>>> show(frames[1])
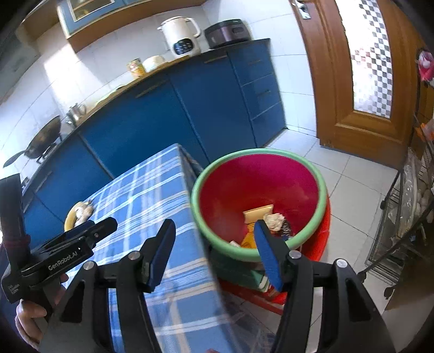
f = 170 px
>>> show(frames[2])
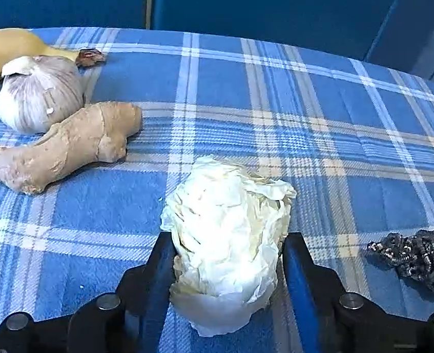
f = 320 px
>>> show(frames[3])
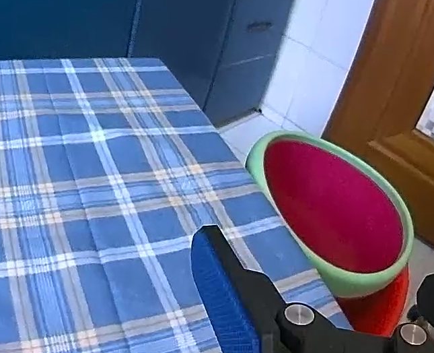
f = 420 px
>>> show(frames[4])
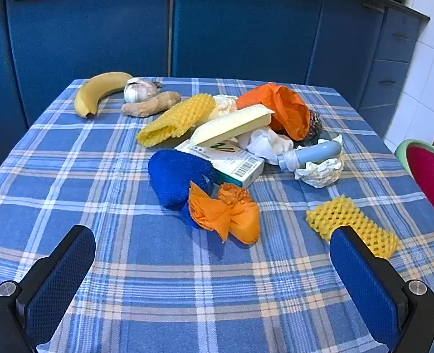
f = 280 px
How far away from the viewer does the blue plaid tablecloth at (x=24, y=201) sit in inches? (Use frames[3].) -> From the lens, the blue plaid tablecloth at (x=24, y=201) is about 13.0 inches away.
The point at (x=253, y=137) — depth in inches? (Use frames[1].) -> Relative to the camera, the point at (x=253, y=137) sits at a depth of 43.5 inches.
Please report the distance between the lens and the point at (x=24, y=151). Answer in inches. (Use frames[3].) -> As far as I can tell, the point at (x=24, y=151) is 14.8 inches from the camera.
